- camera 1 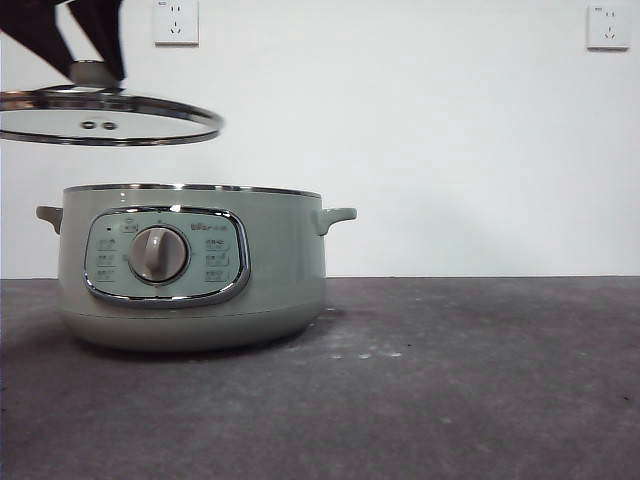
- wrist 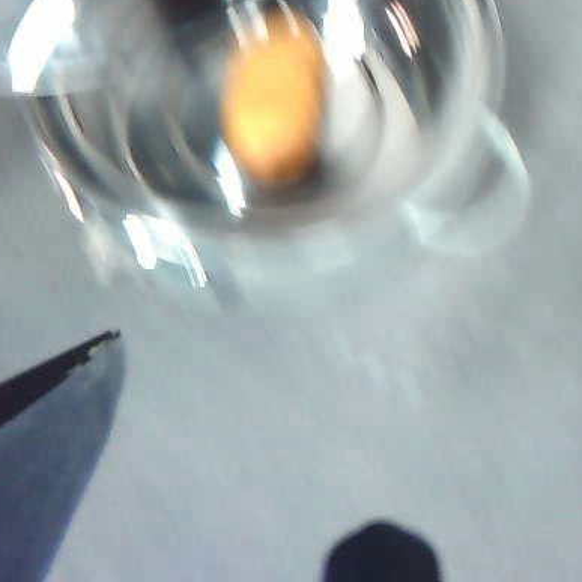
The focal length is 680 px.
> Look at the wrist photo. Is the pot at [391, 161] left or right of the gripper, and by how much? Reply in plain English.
The lateral move that lines the hand up with the pot at [391, 161] is 1.3 cm to the right.
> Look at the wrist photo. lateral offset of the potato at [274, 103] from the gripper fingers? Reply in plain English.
The off-center distance of the potato at [274, 103] from the gripper centerline is 5.5 cm to the left.
